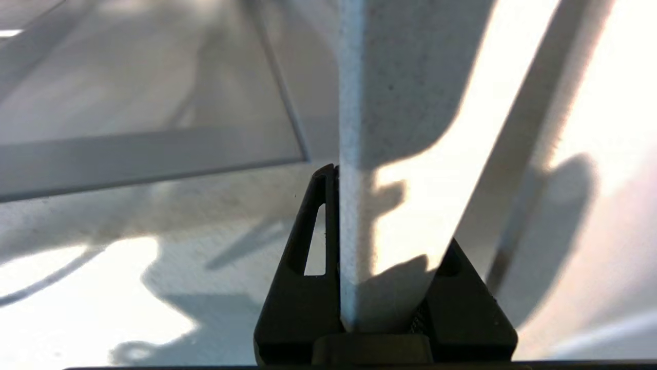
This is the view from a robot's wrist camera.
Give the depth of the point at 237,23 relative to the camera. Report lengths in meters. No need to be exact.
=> Roughly 0.51 meters.
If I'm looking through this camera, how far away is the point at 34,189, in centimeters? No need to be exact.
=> Roughly 21 centimeters.
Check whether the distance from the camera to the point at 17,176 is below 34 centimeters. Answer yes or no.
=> Yes.
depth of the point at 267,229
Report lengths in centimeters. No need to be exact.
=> Roughly 17 centimeters.
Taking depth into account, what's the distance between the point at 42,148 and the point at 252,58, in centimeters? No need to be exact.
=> Roughly 23 centimeters.
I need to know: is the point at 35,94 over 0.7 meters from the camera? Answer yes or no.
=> No.
